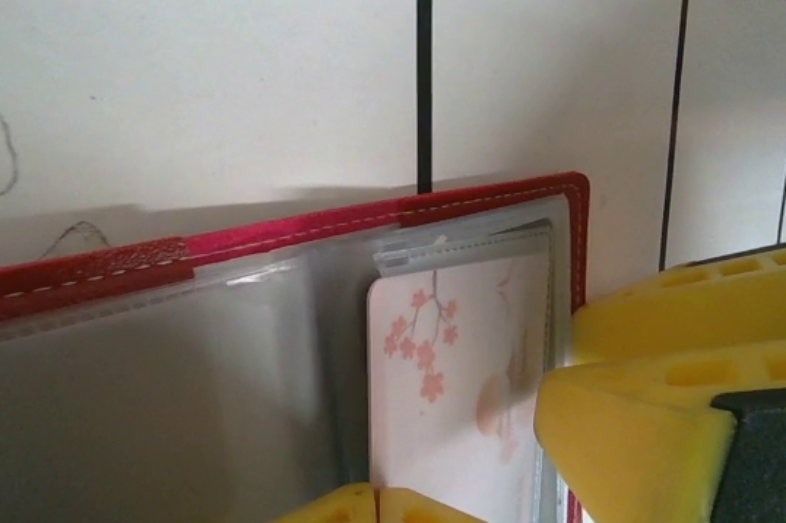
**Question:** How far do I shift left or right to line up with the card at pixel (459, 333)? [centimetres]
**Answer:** 1.7 cm right

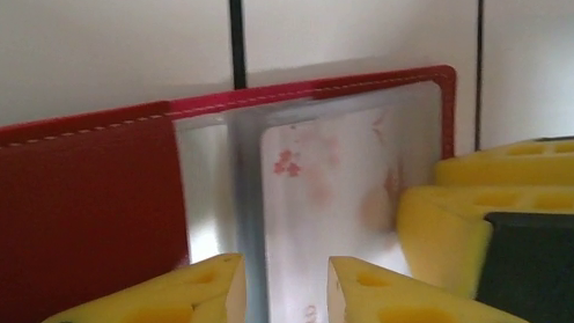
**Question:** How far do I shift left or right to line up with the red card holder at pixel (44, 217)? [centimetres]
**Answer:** 4.5 cm left

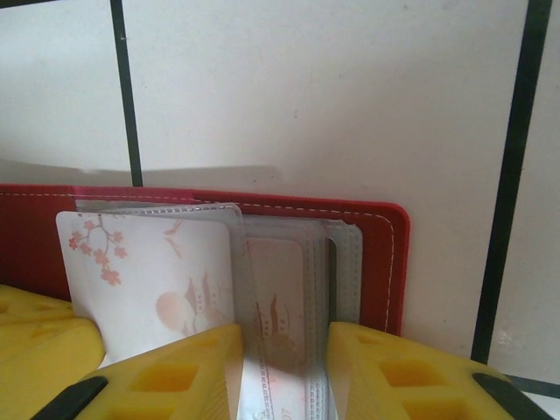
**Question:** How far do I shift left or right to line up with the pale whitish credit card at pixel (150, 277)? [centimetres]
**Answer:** 3.8 cm left

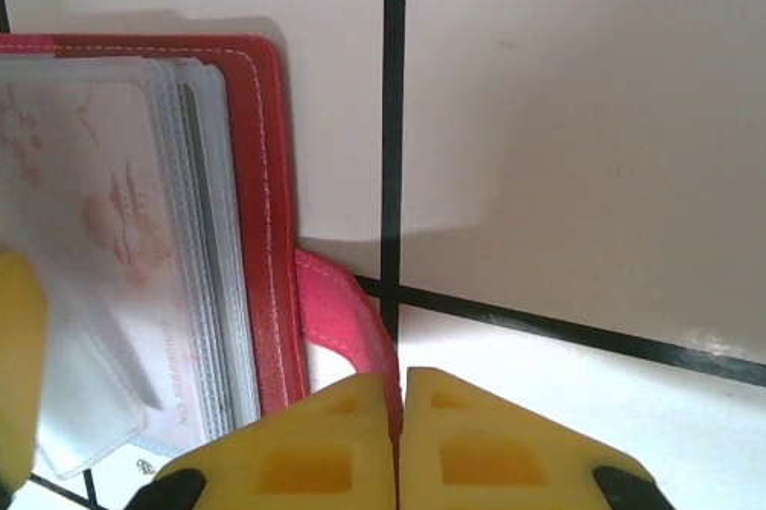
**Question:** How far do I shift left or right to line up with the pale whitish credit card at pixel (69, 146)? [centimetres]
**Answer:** 6.4 cm left

